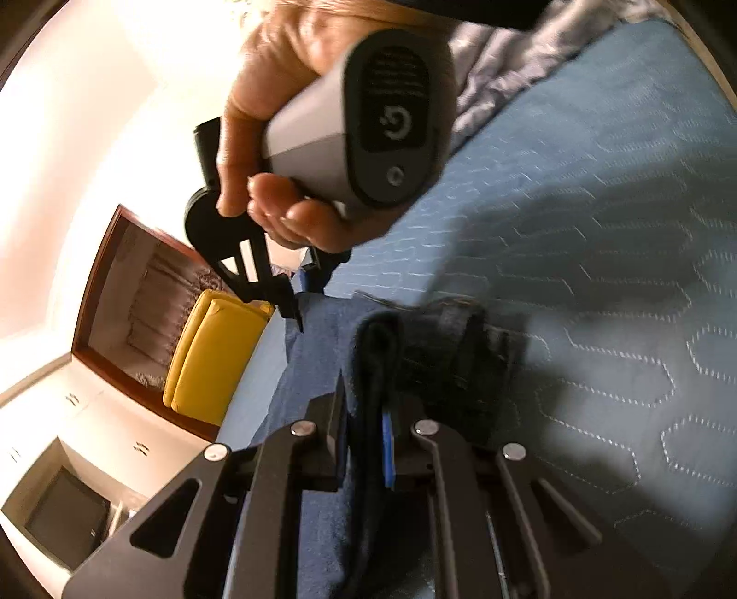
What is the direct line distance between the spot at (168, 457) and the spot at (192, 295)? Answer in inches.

87.6 in

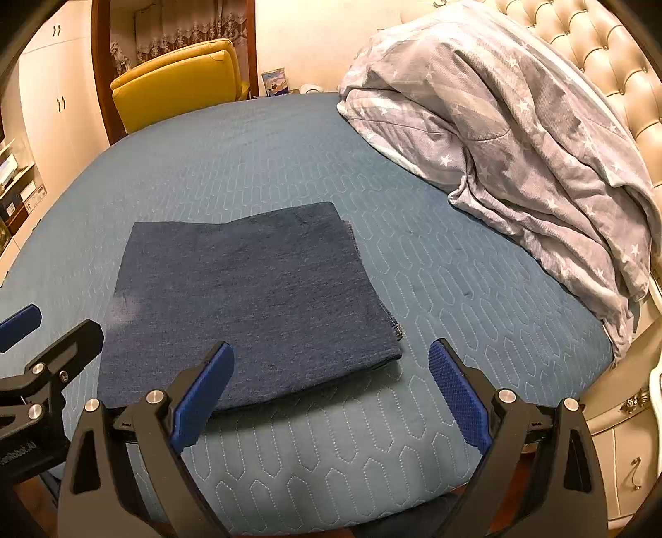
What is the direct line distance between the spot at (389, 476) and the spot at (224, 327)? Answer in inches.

8.5 in

